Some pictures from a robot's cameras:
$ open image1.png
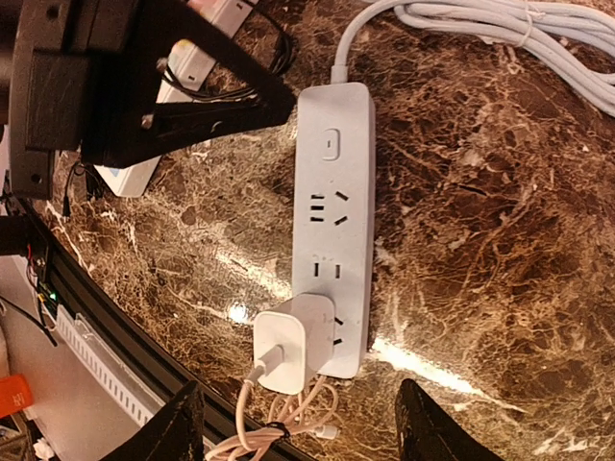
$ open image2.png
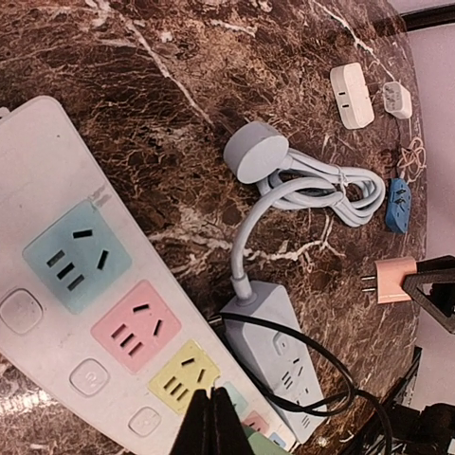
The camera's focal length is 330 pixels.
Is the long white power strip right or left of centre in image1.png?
Left
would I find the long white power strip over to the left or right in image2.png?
Left
